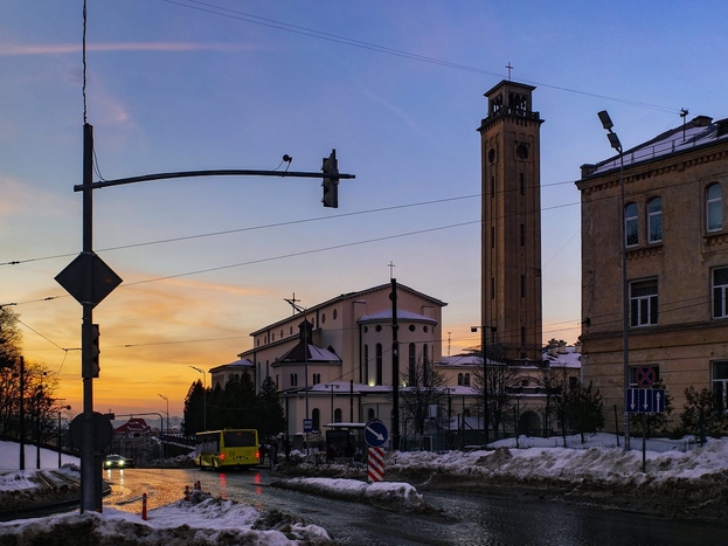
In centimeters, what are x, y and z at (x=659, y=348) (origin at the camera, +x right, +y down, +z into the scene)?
(1231, 316, 3469)

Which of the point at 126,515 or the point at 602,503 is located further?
the point at 602,503

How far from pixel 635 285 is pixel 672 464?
14697 millimetres

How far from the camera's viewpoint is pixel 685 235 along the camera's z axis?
3397cm

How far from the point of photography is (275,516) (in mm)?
15800

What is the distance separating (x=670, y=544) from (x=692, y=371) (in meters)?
20.8

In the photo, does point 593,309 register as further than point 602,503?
Yes

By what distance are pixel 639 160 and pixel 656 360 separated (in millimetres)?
8619

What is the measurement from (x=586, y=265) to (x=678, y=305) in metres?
5.79

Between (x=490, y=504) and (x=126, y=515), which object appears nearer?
(x=126, y=515)

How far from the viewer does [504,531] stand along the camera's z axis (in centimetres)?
1606

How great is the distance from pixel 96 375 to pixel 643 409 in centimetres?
1493

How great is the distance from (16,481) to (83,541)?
17709 mm

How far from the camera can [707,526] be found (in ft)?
54.8

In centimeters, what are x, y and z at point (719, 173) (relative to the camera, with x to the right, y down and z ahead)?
(1391, -389, 3263)

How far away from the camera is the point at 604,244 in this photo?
37.9 meters

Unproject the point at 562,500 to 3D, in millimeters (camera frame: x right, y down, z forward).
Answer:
(5512, 6322, 23129)

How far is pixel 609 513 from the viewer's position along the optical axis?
1924 cm

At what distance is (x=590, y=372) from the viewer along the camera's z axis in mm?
38384

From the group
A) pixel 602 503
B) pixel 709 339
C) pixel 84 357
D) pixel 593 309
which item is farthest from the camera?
pixel 593 309

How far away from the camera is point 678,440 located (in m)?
29.3

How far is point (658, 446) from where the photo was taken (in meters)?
28.2

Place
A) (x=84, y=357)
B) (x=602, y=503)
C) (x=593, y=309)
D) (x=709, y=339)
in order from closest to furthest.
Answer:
(x=84, y=357)
(x=602, y=503)
(x=709, y=339)
(x=593, y=309)
